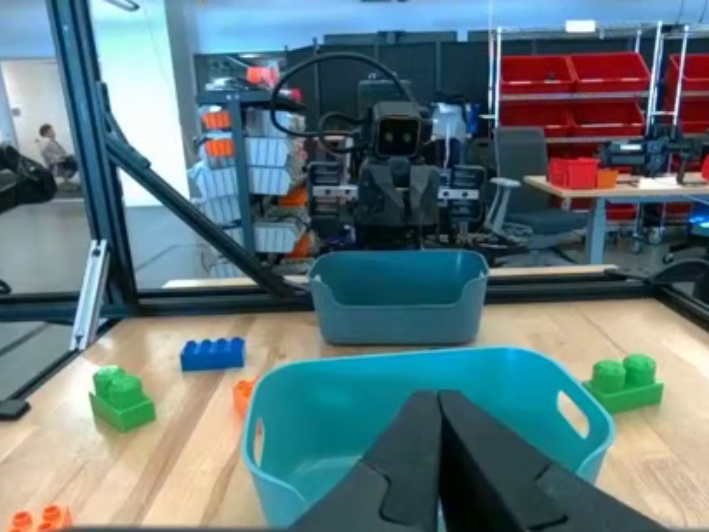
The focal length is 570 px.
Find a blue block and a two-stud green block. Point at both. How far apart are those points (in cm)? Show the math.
Blue block: at (209, 355), depth ≈ 58.2 cm
Two-stud green block: at (626, 390), depth ≈ 47.4 cm
Offset across the image ≈ 38.4 cm
Depth offset = 58.2 − 47.4 = 10.8 cm
Distance = √(offset across the image² + depth offset²) = √(38.4² + 10.8²) = 39.9 cm
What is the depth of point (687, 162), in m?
2.85
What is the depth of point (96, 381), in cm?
49.0
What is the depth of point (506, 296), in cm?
75.9
